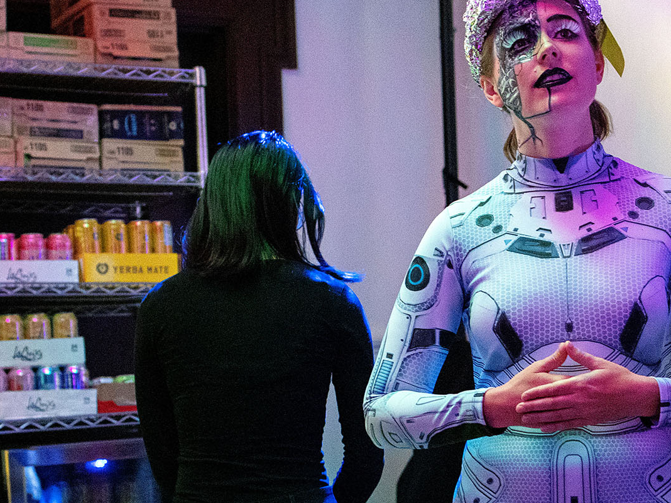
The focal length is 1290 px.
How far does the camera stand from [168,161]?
12.5ft

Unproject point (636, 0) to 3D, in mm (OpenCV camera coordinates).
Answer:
(865, -719, 3845)

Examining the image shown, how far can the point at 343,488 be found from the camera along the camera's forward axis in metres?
2.49

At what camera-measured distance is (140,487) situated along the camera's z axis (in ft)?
12.3

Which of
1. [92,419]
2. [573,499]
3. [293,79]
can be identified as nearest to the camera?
[573,499]

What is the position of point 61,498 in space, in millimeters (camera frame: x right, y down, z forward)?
(-790, 712, 3668)

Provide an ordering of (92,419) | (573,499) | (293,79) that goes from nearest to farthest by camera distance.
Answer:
(573,499) < (92,419) < (293,79)

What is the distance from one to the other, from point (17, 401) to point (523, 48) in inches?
77.4

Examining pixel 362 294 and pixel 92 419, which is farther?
pixel 362 294

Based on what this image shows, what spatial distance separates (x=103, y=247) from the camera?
12.2 ft

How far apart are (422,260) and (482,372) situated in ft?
0.67

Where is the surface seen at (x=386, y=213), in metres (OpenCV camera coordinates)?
(0.18, -0.13, 4.61)

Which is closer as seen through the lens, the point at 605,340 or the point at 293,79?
the point at 605,340

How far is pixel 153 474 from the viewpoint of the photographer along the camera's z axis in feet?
9.00

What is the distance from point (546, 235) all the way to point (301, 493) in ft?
2.19

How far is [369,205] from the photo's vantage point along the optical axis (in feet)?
15.1

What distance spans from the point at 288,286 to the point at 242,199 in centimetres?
18

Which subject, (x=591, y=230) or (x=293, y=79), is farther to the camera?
(x=293, y=79)

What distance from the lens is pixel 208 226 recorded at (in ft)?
7.80

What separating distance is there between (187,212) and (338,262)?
0.56m

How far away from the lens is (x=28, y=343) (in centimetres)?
355

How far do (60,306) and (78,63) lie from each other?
78 cm

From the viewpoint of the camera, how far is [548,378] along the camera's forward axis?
1.77 meters
